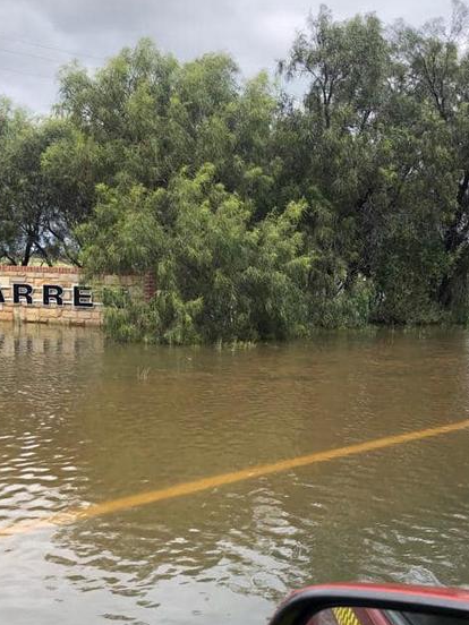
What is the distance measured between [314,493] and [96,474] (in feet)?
6.50

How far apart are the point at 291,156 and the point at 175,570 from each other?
60.9 ft

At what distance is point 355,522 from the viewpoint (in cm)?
529

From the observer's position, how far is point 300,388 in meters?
11.3

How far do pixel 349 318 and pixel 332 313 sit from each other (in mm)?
856

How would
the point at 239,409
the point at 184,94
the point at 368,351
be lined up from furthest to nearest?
the point at 184,94
the point at 368,351
the point at 239,409

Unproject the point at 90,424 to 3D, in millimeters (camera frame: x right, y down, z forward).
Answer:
(-1719, 1329, 8325)

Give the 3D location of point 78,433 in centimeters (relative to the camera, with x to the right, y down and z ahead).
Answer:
(-175, 136, 787)

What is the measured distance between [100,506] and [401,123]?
771 inches

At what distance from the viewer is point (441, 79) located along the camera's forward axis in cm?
2463

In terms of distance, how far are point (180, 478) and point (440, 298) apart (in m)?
23.0

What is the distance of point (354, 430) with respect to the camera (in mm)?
8367

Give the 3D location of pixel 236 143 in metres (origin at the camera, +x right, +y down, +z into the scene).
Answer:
(0.05, -4.77, 20.52)

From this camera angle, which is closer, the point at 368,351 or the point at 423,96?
the point at 368,351

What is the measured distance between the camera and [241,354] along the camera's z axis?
15579 millimetres

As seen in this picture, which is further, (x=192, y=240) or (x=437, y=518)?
(x=192, y=240)

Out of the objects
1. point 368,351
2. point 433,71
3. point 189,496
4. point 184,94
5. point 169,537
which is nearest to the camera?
point 169,537

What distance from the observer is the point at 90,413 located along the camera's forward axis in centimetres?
892

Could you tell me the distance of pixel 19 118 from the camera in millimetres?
26860

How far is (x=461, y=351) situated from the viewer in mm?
17488

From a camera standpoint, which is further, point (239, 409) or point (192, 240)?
point (192, 240)

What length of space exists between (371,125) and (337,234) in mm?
3594

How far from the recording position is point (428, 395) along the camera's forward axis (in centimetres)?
1090
